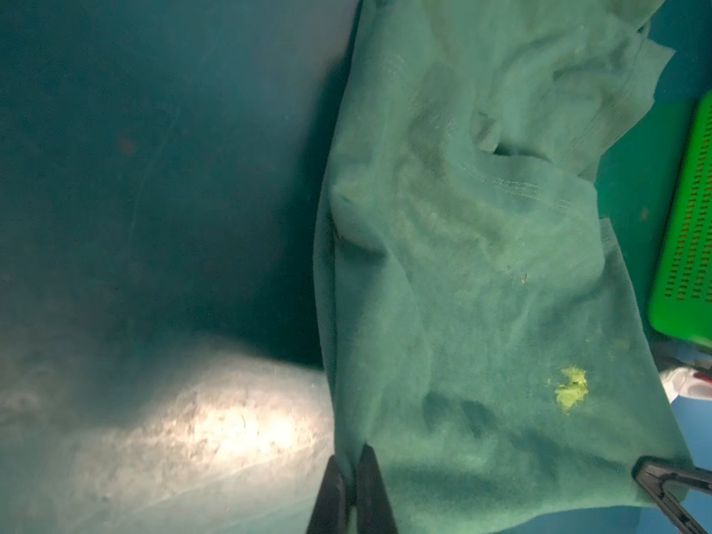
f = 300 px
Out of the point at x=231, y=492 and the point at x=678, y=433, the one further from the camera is the point at x=678, y=433.
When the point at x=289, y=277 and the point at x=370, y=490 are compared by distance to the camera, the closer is the point at x=370, y=490.
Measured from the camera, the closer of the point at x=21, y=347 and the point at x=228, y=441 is the point at x=21, y=347.
